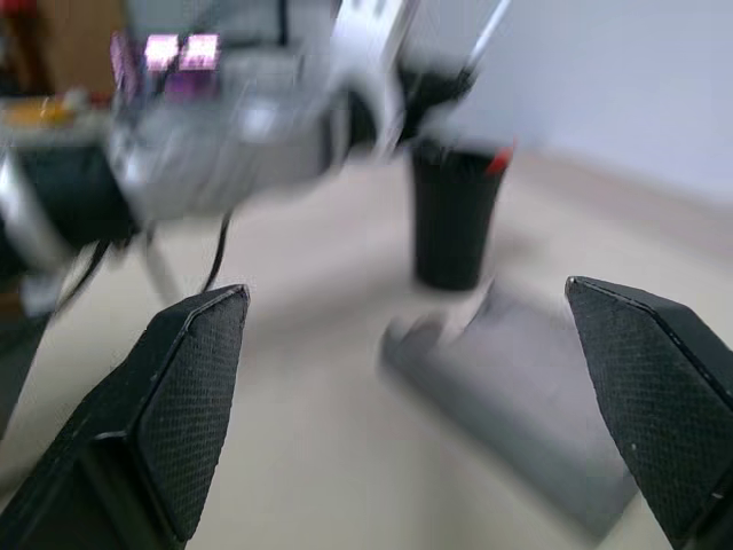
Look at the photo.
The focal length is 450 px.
Give me the range from the camera to pixel (371, 126).
a: 26.3 cm
b: 56.1 cm
c: 12.3 cm
d: 5.8 cm
a
depth from camera for pixel (621, 424)
a: 47.9 cm
b: 14.5 cm
c: 26.4 cm
d: 8.0 cm
d
How far do you reckon pixel (418, 306) is from pixel (417, 366)?
a: 22.8 cm
b: 4.9 cm
c: 2.3 cm
d: 10.6 cm
d
what depth is pixel (418, 306) at
a: 9.2 cm
b: 37.6 cm
c: 18.6 cm
b
